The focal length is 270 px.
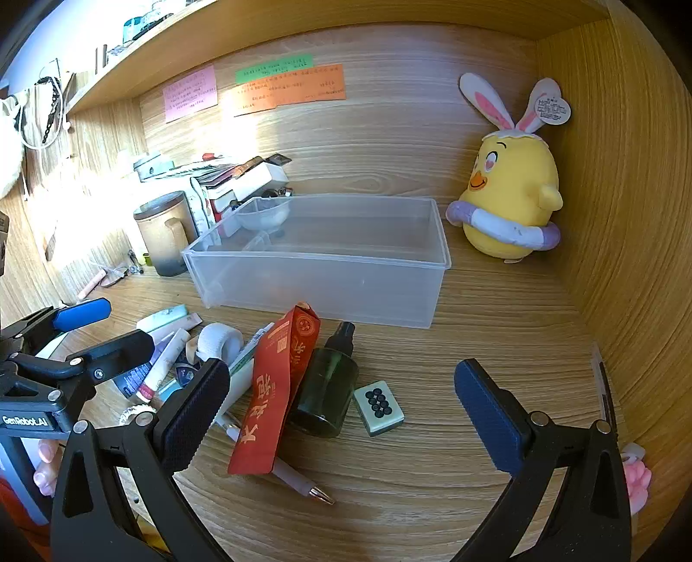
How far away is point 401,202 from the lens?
12.61 inches

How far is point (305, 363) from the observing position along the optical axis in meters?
0.18

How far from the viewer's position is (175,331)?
9.44 inches

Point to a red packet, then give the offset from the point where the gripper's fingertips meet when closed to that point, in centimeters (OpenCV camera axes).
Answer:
(277, 389), offset (-4.1, 2.8, 2.7)

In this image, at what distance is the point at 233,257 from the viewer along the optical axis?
232 millimetres

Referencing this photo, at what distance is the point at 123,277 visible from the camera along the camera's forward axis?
14.62 inches

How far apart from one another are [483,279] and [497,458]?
0.27m

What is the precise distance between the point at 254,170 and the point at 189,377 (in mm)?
318

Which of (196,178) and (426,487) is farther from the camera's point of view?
(196,178)

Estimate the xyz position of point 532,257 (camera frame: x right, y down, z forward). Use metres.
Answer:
(0.282, -0.043, 0.317)

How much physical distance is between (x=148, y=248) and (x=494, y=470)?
0.47 m

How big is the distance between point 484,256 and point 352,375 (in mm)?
269

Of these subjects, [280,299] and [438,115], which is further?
[438,115]

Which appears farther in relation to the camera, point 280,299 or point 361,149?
point 361,149

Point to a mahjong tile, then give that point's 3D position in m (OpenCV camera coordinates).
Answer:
(379, 407), at (0.026, 0.081, 0.164)

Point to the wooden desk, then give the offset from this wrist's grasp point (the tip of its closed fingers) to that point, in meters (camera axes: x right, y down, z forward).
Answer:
(454, 454), offset (0.075, 0.076, 0.012)

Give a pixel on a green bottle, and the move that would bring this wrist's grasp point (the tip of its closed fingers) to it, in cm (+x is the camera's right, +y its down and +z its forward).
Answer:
(325, 389), offset (-1.0, 2.6, 2.6)

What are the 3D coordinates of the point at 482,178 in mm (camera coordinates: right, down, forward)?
(176, -135, 280)

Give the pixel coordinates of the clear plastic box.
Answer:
(320, 285)

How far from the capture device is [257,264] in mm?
232

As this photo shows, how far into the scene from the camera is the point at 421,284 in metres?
0.21

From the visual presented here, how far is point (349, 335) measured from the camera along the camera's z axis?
0.21 m
